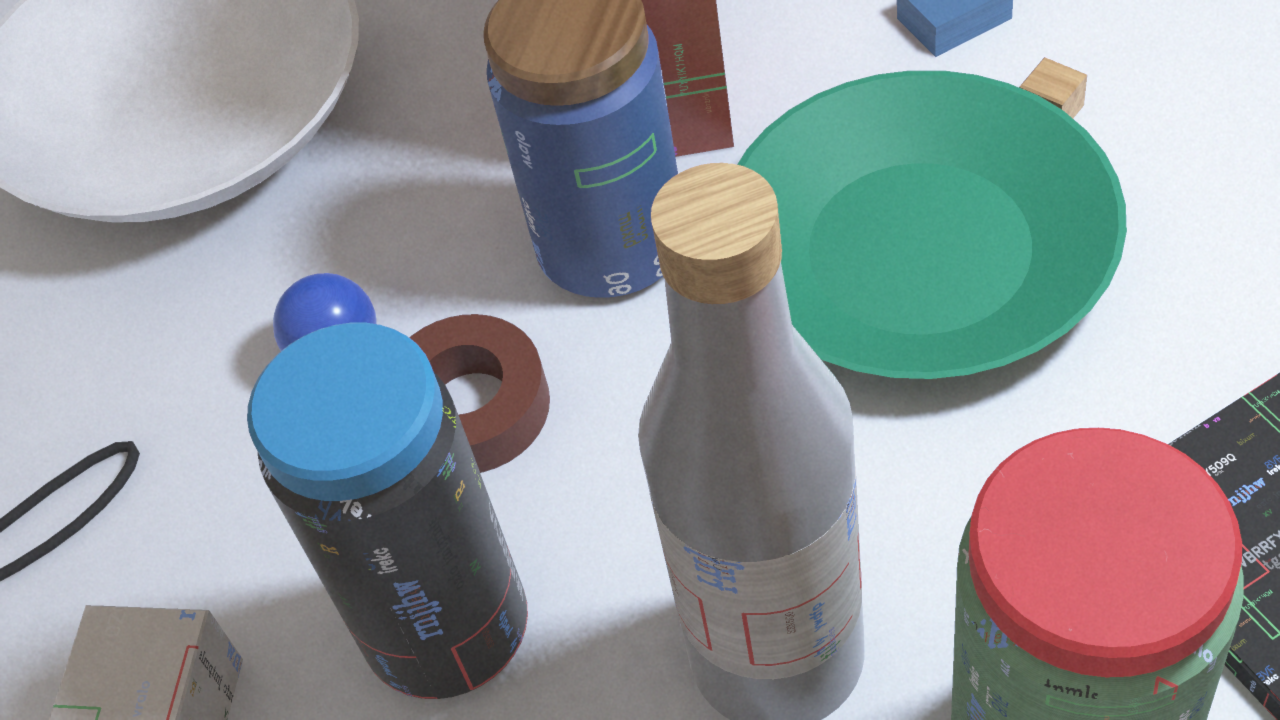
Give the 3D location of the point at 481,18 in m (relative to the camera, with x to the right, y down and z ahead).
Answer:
(-0.072, -0.156, 0.805)

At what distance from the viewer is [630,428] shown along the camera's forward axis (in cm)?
66.3

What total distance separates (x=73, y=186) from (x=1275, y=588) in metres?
0.509

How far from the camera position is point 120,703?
57.7cm

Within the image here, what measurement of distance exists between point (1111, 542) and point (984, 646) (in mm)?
44

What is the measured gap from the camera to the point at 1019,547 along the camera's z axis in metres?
0.455

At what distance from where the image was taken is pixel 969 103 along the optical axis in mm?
713

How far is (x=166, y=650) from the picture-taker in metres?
0.587

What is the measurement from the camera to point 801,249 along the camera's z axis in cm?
69.5

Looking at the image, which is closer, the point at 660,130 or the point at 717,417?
the point at 717,417

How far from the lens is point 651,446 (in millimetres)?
481

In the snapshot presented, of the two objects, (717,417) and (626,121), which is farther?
(626,121)

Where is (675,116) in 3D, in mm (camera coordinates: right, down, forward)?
(14, -99, 720)

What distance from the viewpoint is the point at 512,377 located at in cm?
66.0

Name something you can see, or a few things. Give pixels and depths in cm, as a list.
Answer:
- jar [389, 507]: 50.5 cm

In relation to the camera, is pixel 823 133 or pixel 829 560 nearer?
pixel 829 560

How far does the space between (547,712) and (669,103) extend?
0.255m

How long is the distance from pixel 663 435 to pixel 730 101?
313mm
